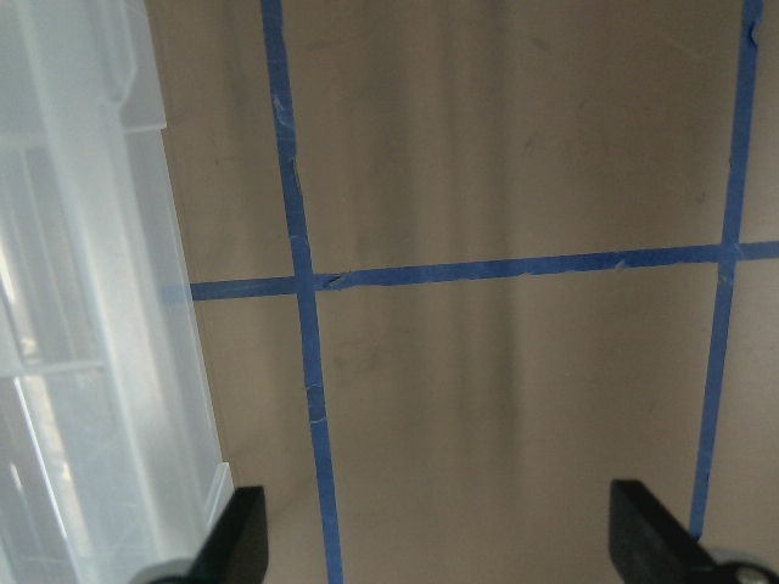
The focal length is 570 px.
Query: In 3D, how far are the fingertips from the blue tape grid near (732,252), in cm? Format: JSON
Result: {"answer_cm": 25.0}
